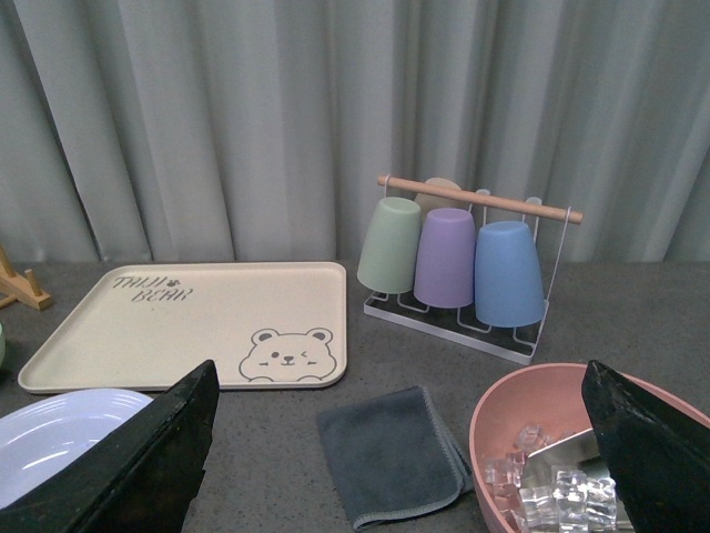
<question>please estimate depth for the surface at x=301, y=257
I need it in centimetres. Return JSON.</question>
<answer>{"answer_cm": 76.3}</answer>
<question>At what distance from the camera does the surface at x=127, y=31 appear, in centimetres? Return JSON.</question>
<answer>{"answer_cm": 56.7}</answer>
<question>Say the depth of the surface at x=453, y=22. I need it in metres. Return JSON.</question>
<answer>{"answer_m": 0.604}</answer>
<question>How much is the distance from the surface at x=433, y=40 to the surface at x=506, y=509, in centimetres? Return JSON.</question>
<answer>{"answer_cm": 59.2}</answer>
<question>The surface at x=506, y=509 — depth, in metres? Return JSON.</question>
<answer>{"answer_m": 0.340}</answer>
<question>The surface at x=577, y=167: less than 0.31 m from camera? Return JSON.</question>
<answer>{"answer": false}</answer>
